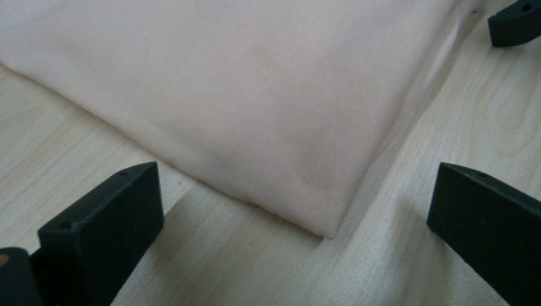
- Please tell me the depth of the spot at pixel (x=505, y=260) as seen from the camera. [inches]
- The depth is 2.5 inches.
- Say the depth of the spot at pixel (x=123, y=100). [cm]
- The depth is 12.1 centimetres.
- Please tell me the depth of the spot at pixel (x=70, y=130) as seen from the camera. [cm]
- Depth: 11.5 centimetres.
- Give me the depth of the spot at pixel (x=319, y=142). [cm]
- Depth: 10.5 centimetres.
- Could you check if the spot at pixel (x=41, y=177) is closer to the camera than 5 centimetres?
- nope
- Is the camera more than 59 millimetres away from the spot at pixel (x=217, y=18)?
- yep
